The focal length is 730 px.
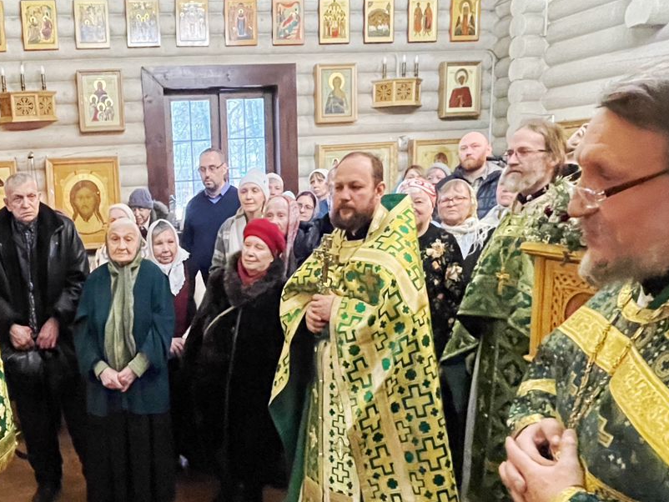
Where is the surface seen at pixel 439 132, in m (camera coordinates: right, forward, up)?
(1.37, 10.05, 1.54)

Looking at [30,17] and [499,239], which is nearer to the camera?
[499,239]

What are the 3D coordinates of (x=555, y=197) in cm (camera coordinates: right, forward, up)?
(82, 284, 19)

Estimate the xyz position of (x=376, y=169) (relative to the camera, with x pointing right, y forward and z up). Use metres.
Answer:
(0.18, 3.26, 0.34)

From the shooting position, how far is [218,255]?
463cm

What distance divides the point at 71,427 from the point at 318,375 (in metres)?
1.96

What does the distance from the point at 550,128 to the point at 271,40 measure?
241 inches

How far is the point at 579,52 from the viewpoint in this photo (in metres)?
8.41

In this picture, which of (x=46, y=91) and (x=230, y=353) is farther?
(x=46, y=91)

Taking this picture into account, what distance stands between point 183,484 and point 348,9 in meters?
6.77

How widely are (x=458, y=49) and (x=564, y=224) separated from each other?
25.4ft

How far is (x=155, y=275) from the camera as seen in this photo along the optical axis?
4006 millimetres

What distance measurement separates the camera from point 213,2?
913 centimetres

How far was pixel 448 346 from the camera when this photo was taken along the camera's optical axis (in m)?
3.85

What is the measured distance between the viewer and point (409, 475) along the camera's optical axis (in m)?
2.95

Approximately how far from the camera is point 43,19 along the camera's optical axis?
8.53m

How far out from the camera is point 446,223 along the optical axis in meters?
4.93

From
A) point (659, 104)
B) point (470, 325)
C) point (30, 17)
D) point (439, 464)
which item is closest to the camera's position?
point (659, 104)

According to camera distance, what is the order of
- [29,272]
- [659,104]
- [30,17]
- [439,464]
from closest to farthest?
1. [659,104]
2. [439,464]
3. [29,272]
4. [30,17]

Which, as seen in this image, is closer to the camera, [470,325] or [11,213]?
[470,325]

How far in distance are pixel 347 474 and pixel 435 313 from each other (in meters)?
0.99

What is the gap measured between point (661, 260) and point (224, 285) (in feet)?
9.95

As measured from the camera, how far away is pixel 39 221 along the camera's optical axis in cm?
436
